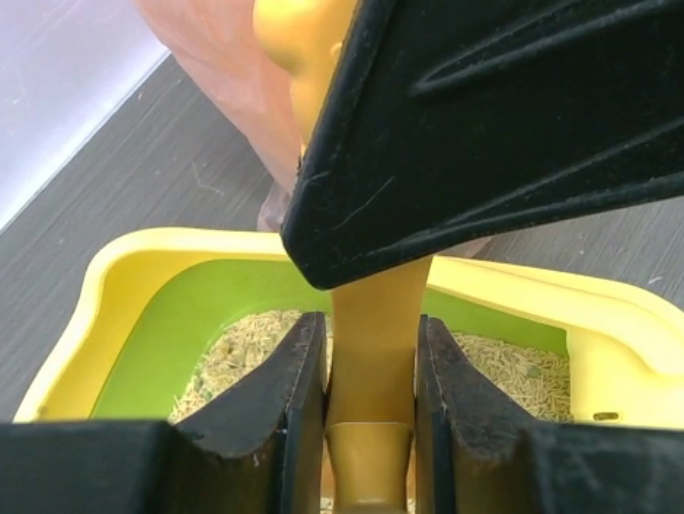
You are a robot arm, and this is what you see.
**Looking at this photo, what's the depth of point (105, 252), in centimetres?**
30.6 centimetres

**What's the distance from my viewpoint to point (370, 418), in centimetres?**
11.1 centimetres

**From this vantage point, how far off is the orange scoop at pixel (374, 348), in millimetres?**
112 millimetres

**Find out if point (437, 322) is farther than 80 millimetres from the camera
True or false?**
True

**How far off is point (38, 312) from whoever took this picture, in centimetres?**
51.6 centimetres

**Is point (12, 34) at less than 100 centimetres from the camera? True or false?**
True

